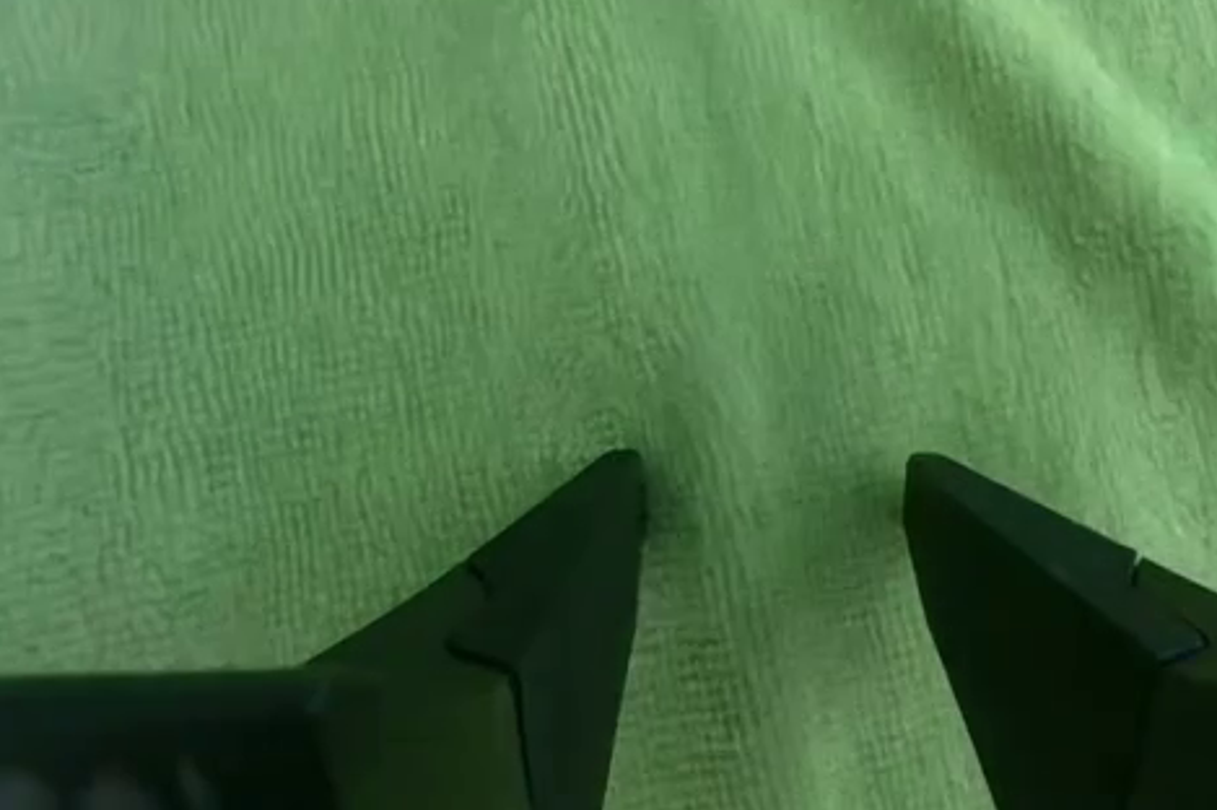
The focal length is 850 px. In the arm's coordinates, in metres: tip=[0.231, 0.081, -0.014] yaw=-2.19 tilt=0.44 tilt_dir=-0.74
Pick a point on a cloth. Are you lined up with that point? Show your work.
Cloth: at (426, 188)
Where the gripper would land: (795, 491)
Offset right in the image ≈ -0.049 m
Offset up in the image ≈ 0.040 m
Image right, in the arm's axes = (cos(yaw), sin(yaw)) = (cos(-2.19), sin(-2.19)) = (-0.580, -0.814)
Image up, in the arm's axes = (-sin(yaw), cos(yaw)) = (0.814, -0.580)
Move = offset right · image right + offset up · image up = -0.049 · (-0.580, -0.814) + 0.040 · (0.814, -0.580) = (0.061, 0.017) m
Goal = tip + move = (0.231, 0.081) + (0.061, 0.017) = (0.292, 0.098) m
Distance to move = √(0.061² + 0.017²) = 0.063 m
Lined up (within 0.02 m)? 0.063 ≥ 0.02, so no
